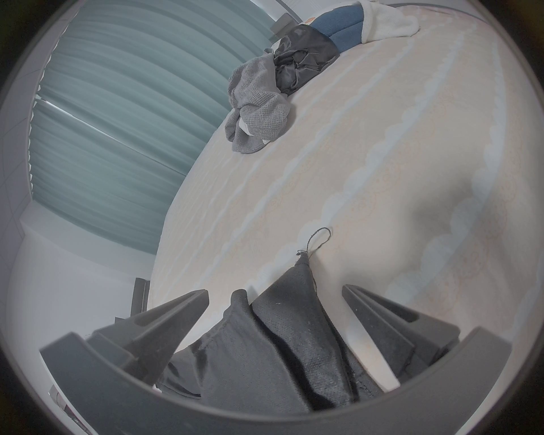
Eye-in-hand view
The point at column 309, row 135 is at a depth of 16.7 cm.
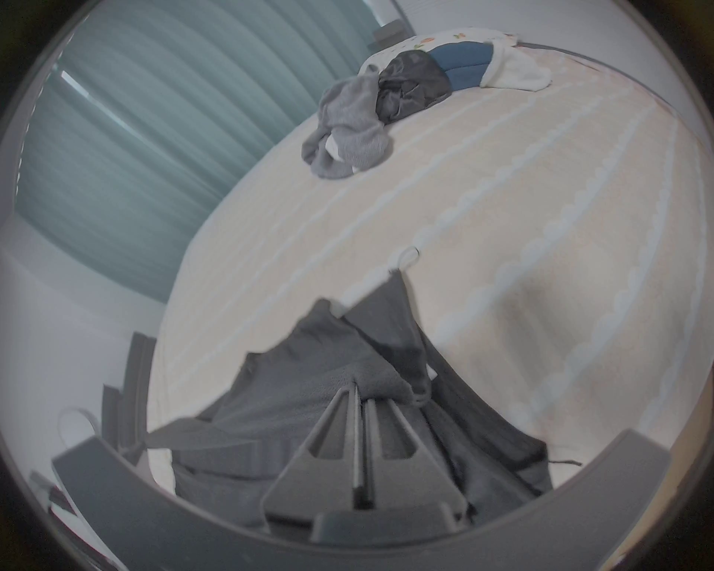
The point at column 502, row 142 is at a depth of 16.1 cm.
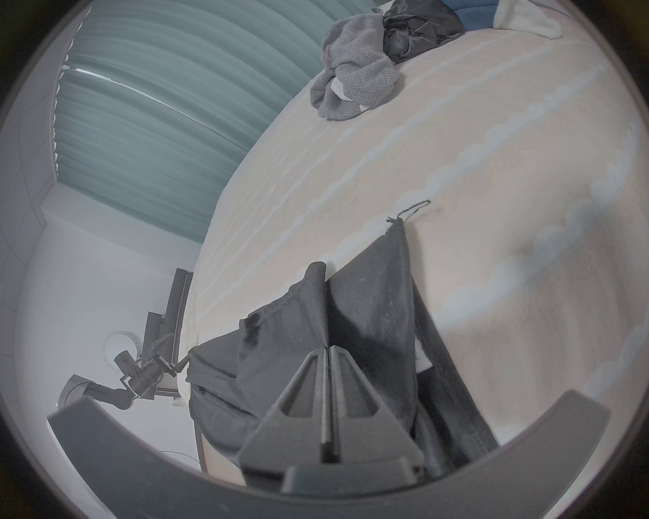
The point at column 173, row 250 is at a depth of 183.2 cm.
